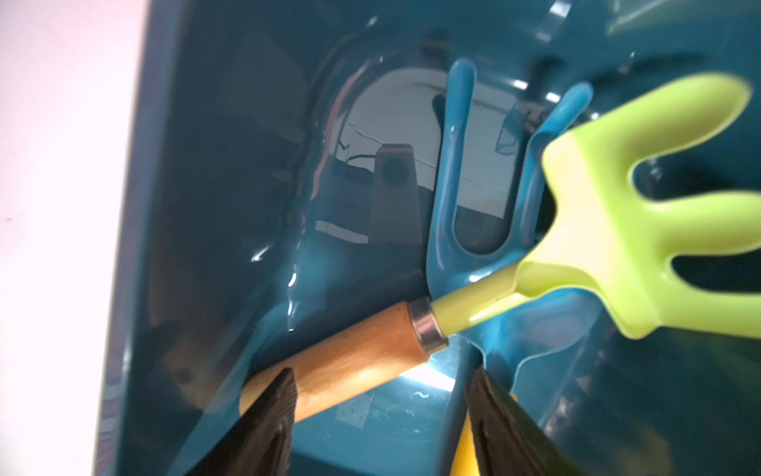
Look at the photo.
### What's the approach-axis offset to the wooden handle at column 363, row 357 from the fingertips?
14 millimeters

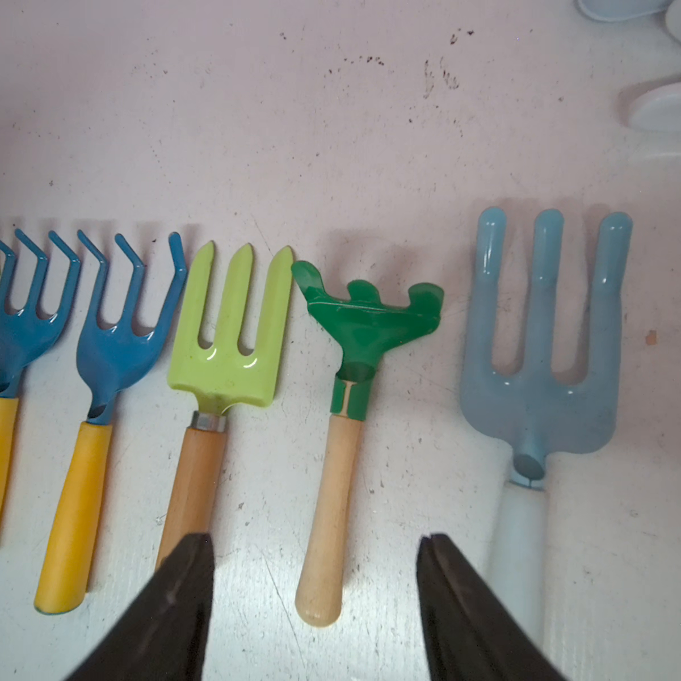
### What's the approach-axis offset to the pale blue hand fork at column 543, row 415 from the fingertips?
79 millimeters

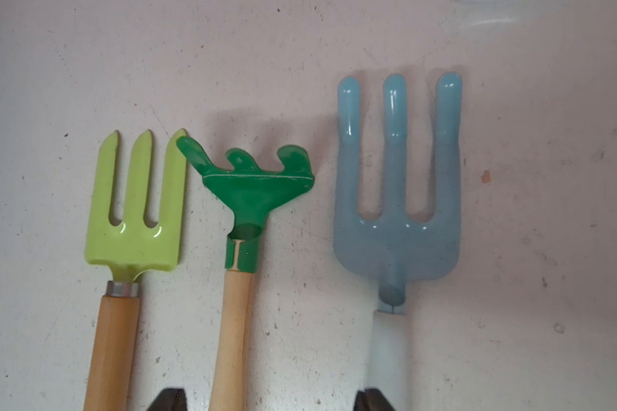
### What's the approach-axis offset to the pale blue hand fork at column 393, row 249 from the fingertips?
87 millimeters

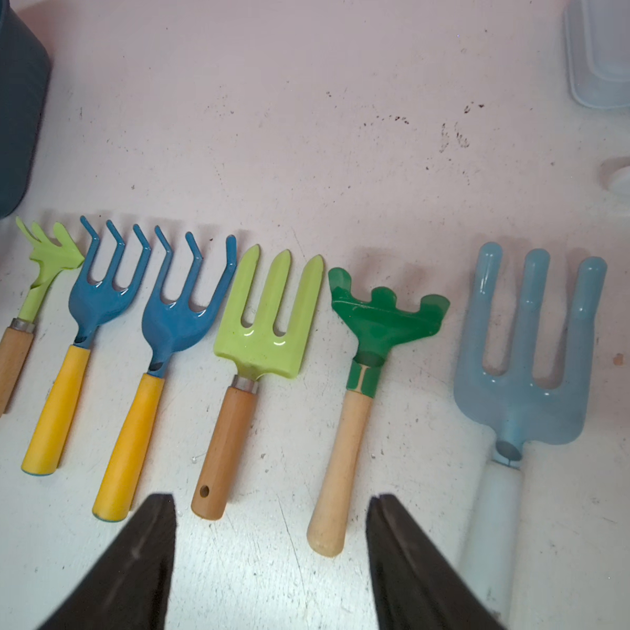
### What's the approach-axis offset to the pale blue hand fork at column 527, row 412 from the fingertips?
94 millimeters

